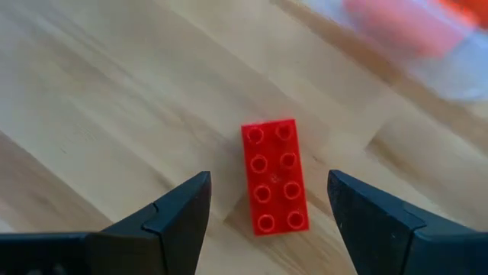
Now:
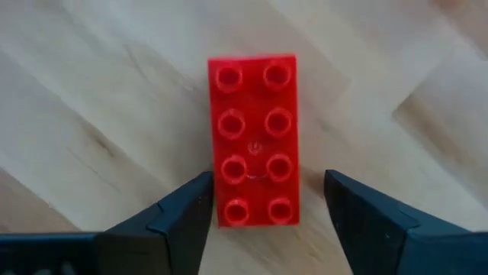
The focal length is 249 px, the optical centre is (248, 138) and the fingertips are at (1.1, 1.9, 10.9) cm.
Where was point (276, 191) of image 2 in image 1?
[291, 206]
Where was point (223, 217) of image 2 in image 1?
[257, 227]
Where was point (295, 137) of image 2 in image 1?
[300, 170]
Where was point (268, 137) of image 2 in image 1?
[282, 171]
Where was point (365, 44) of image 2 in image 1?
[339, 107]
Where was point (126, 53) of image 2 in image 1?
[181, 122]
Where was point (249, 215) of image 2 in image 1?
[275, 224]
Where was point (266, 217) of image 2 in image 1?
[286, 225]
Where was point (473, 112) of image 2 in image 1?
[419, 144]
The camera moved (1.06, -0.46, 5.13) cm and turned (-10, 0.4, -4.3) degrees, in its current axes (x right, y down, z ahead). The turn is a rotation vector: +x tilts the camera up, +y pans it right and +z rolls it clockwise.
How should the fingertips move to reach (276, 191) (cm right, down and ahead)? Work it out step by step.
In image 1: (291, 206)
Lens distortion: small
Corrected for the turn = (291, 206) rotated by (10, -0.4, 4.3) degrees = (284, 164)
Shift in y = 164 − 191 = -27 px
Pixels from centre = 164 − 138 = 26 px
Depth = (focal length × move down − pixels from centre × move ahead) / shift = (249 × (-0.46) − 26 × 5.13) / (-27) = (-114.54 − 133.38) / (-27) = -247.92 / (-27) = 9.2 cm
Right of the camera = (x − centre x) × depth / focal length = (276 − 248) × 9.2 / 249 = 1.0 cm
Down from the camera = (y − centre y) × depth / focal length = (191 − 138) × 9.2 / 249 = 2.0 cm
Offset = (right, down, depth) − fingertips = (1.0, 2.0, 9.2) − (1.1, 1.9, 10.9) = (-0.1, 0.1, -1.7) cm
Between the fingers? yes
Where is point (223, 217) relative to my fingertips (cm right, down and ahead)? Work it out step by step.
In image 1: (257, 227)
Lens distortion: small
Corrected for the turn = (257, 227) rotated by (10, -0.4, 4.3) degrees = (250, 181)
Shift in y = 181 − 217 = -36 px
Pixels from centre = 181 − 138 = 43 px
Depth = (focal length × move down − pixels from centre × move ahead) / shift = (249 × (-0.46) − 43 × 5.13) / (-36) = (-114.54 − 220.59) / (-36) = -335.13 / (-36) = 9.3 cm
Right of the camera = (x − centre x) × depth / focal length = (223 − 248) × 9.3 / 249 = -0.9 cm
Down from the camera = (y − centre y) × depth / focal length = (217 − 138) × 9.3 / 249 = 3.0 cm
Offset = (right, down, depth) − fingertips = (-0.9, 3.0, 9.3) − (1.1, 1.9, 10.9) = (-2.0, 1.1, -1.6) cm
Between the fingers? yes
